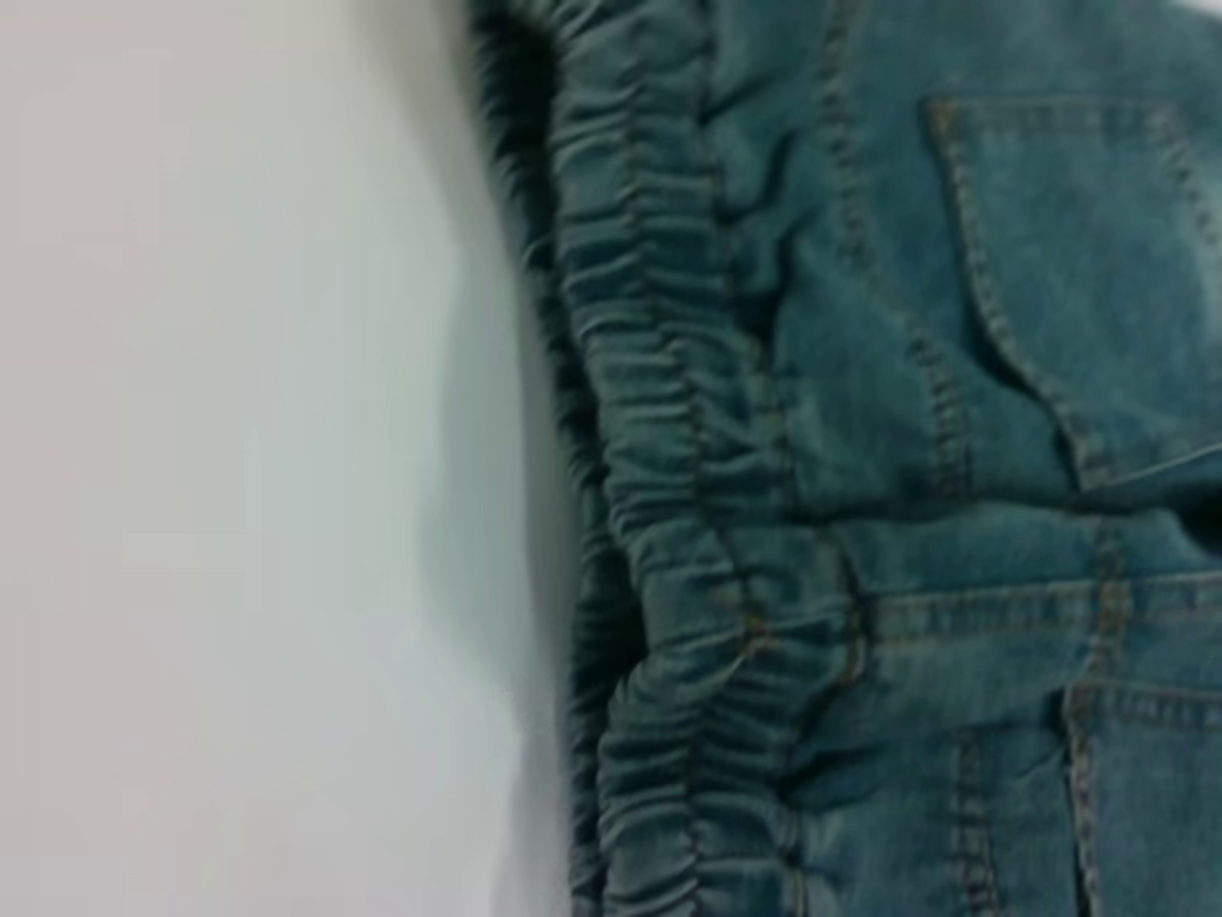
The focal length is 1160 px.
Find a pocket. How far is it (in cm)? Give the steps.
Position in the image: (1089, 228)
Opposite edges: (1057, 102), (1143, 475)
Size in pixels = √((1143 − 1057)² + (475 − 102)²) = 383 px
Real size ≈ 11.6 cm
Distance = focal length × real size ÷ size in pixels = 1160 × 11.6 ÷ 383 = 35.1 cm
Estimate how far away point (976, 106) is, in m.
0.330
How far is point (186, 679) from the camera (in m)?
0.194
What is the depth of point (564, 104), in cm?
23.3
